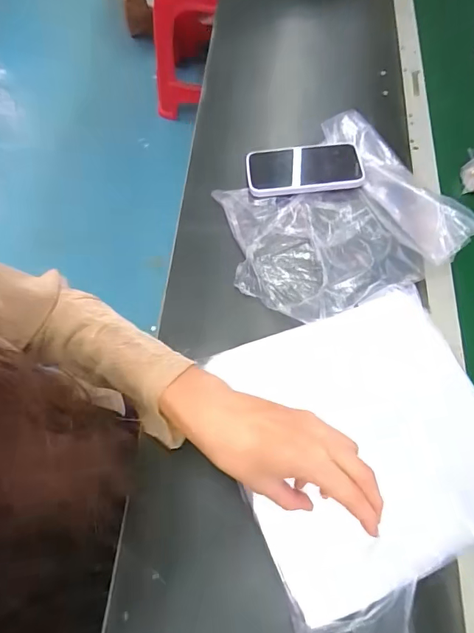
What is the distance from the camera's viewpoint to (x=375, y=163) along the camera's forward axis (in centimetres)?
54.0

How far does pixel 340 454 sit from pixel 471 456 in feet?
0.593

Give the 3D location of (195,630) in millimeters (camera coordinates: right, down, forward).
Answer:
(-43, 334, 438)

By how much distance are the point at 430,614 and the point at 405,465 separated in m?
0.121

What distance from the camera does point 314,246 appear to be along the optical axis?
0.488m

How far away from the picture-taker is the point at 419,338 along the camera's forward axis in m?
0.432

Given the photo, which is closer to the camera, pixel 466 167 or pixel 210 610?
pixel 210 610

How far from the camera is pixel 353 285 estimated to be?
43.7 centimetres

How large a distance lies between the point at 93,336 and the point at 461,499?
359mm

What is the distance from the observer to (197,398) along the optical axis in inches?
12.08

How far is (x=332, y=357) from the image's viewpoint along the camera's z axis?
1.474ft

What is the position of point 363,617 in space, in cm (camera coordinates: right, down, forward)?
(10.4, 24.8, 33.4)

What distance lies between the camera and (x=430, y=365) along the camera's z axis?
1.394 feet

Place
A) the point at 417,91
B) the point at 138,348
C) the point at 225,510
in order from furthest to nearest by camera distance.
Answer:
1. the point at 417,91
2. the point at 225,510
3. the point at 138,348

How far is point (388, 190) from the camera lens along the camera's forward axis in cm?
51.8

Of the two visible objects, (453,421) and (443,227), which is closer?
(453,421)

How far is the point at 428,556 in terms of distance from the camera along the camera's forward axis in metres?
0.356

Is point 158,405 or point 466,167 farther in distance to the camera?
point 466,167

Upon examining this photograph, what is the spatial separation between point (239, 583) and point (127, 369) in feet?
0.997

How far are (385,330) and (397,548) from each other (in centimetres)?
20.9

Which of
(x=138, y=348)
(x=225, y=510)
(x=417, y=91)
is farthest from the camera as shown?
(x=417, y=91)

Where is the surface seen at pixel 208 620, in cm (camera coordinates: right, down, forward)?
(-3.0, 32.8, 44.4)
